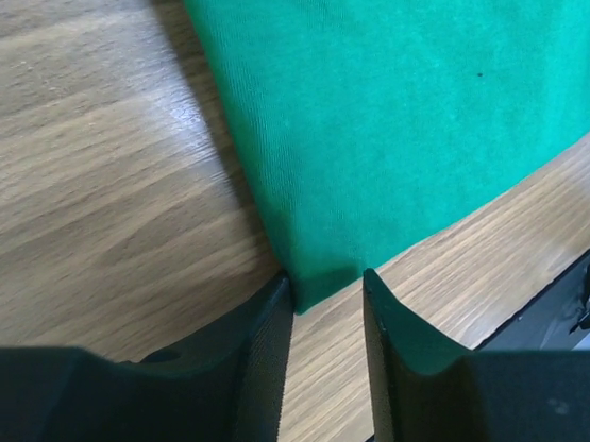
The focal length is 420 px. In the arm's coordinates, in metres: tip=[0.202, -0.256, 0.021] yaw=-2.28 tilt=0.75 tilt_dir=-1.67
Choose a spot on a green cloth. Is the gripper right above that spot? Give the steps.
Green cloth: at (393, 96)
Spot straight below the gripper: (322, 274)
Error right in the picture ≈ 0.029 m
Error up in the picture ≈ 0.059 m
Picture right, in the arm's axes = (cos(yaw), sin(yaw)) = (cos(-2.28), sin(-2.28)) = (-0.651, -0.759)
Picture up, in the arm's axes = (-sin(yaw), cos(yaw)) = (0.759, -0.651)
Move = error right × picture right + error up × picture up = 0.029 × (-0.651, -0.759) + 0.059 × (0.759, -0.651) = (0.026, -0.060) m
Target = tip + move = (0.202, -0.256) + (0.026, -0.060) = (0.228, -0.316) m
Distance to move = √(0.026² + (-0.060)²) = 0.065 m
Lined up (within 0.02 m)? 0.065 ≥ 0.02, so no
